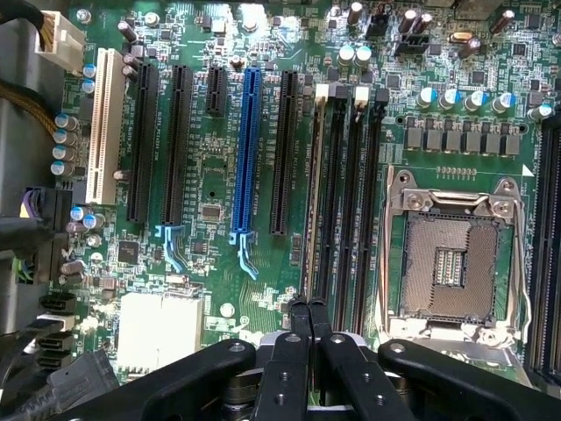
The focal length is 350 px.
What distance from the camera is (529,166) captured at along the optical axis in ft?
0.612

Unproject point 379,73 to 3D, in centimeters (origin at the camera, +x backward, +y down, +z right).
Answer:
(-19.2, -7.9, 5.6)

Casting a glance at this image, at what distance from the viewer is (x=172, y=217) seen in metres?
0.192

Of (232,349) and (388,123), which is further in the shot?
(388,123)

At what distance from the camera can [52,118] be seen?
20.0 centimetres

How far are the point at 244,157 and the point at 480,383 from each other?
146 millimetres

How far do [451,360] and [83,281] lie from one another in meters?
0.196

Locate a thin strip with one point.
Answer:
(314, 192)

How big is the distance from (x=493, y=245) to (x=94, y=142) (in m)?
0.225

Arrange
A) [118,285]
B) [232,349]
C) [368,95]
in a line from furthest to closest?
[118,285], [368,95], [232,349]

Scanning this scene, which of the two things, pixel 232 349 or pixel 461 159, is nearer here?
pixel 232 349

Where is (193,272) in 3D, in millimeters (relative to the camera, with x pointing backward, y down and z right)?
(-199, 33, -50)

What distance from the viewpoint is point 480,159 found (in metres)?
0.188

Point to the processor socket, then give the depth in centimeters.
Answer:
(447, 255), 18.8 centimeters

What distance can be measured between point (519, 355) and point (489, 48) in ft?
0.553

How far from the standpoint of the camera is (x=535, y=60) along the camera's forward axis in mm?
187

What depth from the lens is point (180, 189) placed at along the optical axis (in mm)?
196

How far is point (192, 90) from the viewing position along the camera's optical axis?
199 mm

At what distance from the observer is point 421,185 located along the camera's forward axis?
0.190 metres
